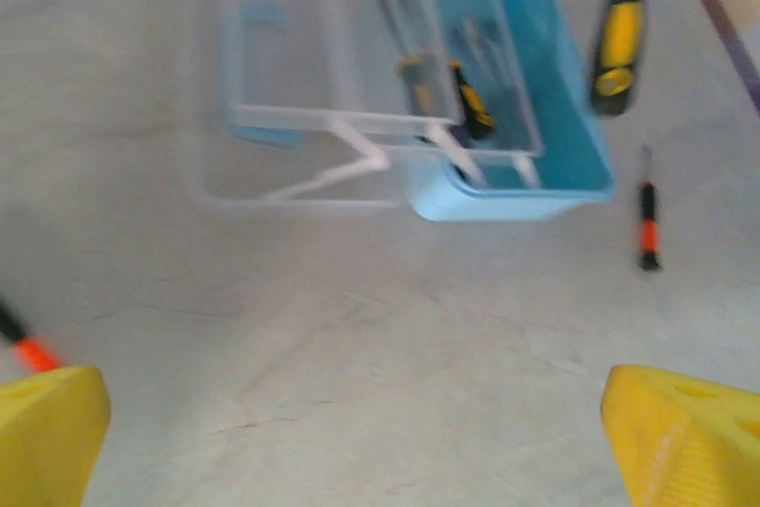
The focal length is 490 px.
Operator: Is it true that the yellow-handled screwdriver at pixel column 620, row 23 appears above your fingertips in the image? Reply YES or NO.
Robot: YES.
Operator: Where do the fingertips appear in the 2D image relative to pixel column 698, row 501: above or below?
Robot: In the 2D image, the fingertips are above pixel column 698, row 501.
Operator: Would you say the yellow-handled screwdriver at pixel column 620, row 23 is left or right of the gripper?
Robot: Right, as far as I can tell.
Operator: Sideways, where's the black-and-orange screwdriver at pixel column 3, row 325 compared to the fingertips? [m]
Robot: About 0.191 m left, I think.
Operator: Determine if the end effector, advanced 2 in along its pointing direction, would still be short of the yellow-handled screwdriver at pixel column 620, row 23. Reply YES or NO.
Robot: YES
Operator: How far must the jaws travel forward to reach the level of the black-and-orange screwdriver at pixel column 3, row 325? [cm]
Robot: 14.4 cm in the pointing direction.
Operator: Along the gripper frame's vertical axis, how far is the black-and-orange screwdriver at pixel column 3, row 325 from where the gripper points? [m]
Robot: Move the gripper 0.103 m down.
